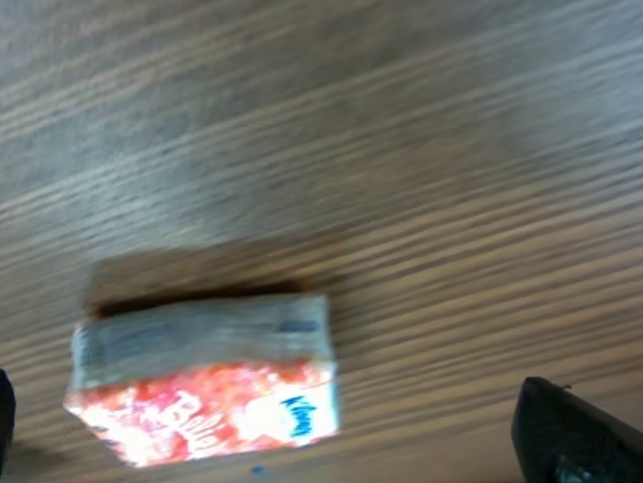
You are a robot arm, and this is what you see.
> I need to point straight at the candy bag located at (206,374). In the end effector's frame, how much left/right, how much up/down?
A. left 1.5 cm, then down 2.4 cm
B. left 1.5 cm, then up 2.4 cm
A
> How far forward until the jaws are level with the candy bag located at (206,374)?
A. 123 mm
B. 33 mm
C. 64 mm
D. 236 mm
B
